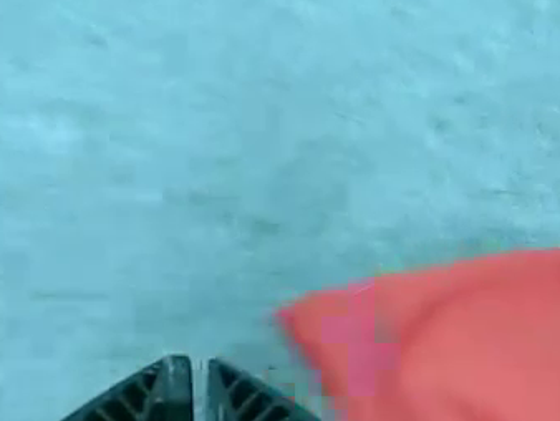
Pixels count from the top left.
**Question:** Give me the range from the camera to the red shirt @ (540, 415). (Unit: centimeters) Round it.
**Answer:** 26cm

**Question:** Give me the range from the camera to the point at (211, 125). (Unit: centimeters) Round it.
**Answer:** 30cm

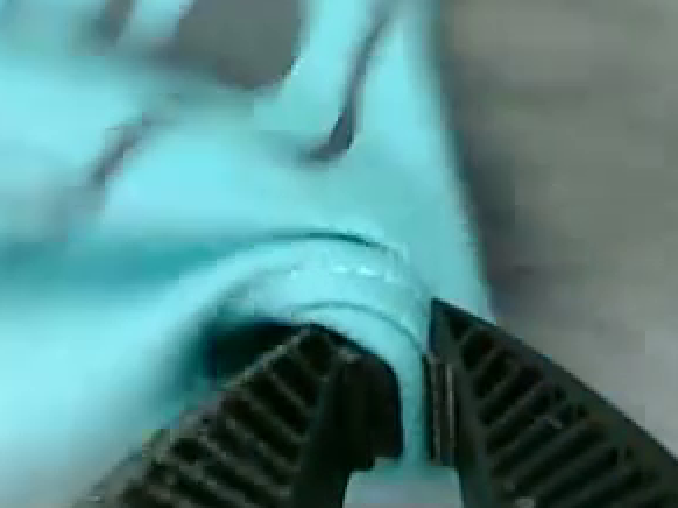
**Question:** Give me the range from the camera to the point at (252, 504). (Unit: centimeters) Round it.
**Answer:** 10cm

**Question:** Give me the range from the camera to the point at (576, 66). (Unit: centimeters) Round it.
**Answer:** 28cm

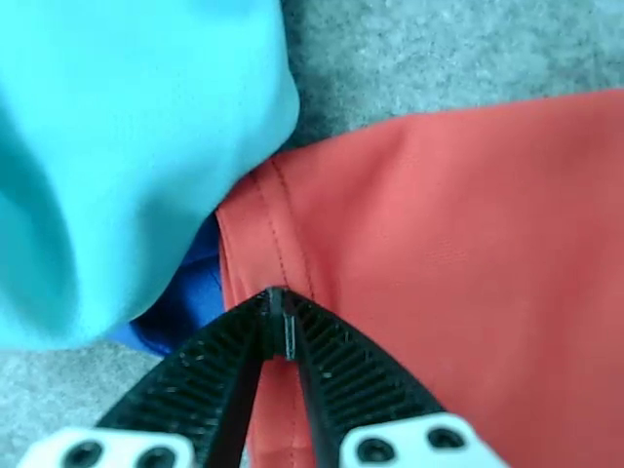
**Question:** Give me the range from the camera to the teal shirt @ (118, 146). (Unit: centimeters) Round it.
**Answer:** 9cm

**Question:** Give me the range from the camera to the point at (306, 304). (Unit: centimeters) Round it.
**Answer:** 12cm

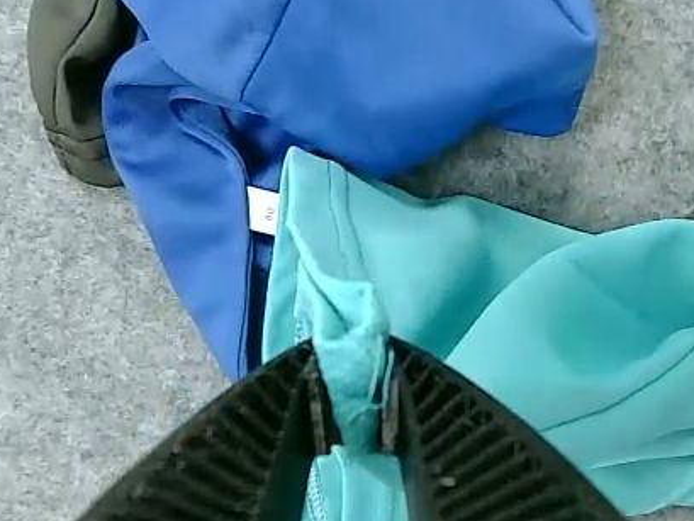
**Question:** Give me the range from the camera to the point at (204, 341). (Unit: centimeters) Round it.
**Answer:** 26cm

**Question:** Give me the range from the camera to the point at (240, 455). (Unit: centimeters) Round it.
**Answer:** 10cm

